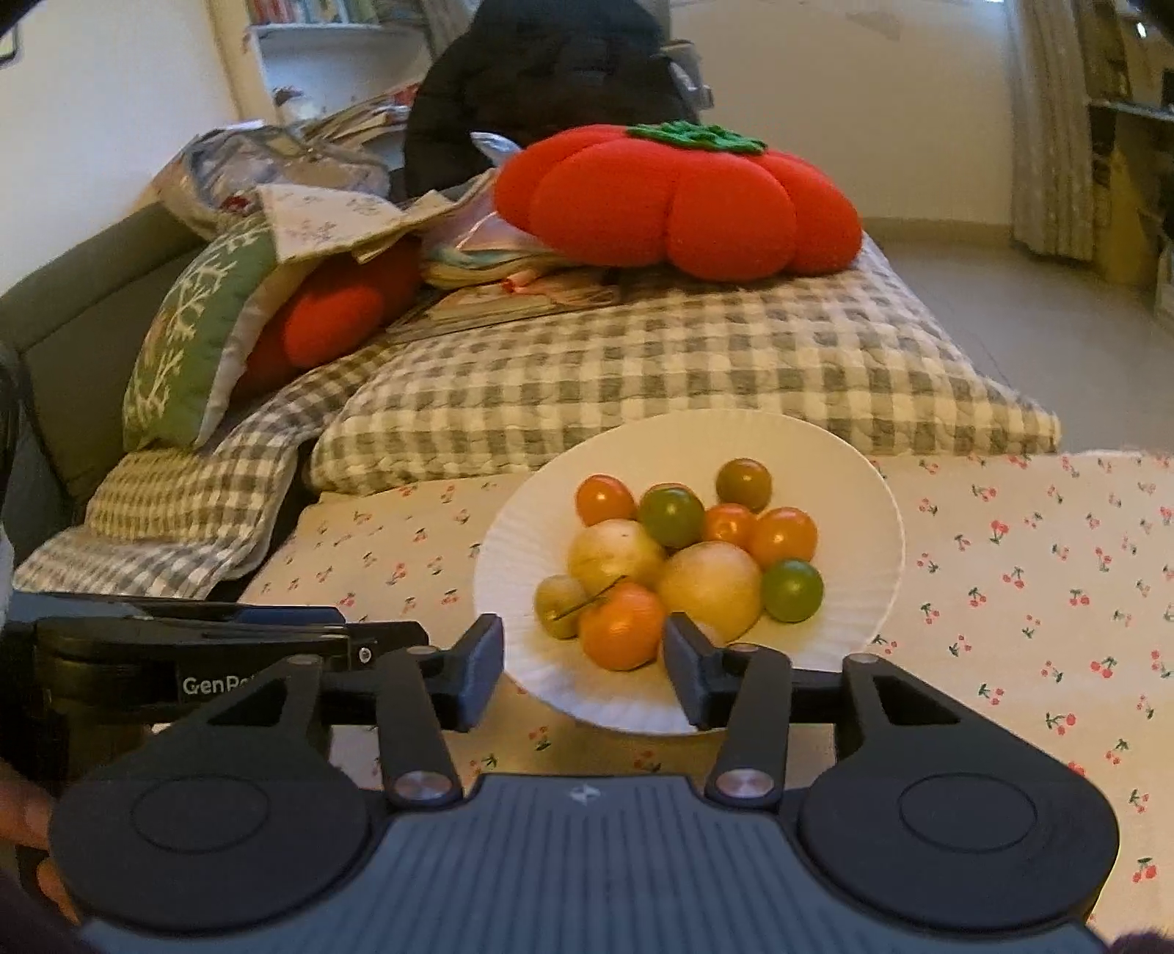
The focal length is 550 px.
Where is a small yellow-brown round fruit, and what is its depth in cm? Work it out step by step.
Position in the image: (560, 594)
Opposite edges: (548, 634), (568, 575)
Span in the image = √((568 - 548)² + (634 - 575)²) = 62 px
True span ≈ 2.8 cm
Depth = focal length × true span / span in the image = 550 × 2.8 / 62 = 24.8 cm
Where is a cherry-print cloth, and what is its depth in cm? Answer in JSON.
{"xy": [1033, 607], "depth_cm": 20.8}
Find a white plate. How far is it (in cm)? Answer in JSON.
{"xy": [821, 475], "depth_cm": 27.1}
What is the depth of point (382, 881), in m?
0.040
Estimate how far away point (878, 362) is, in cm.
31.6
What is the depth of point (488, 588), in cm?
26.5
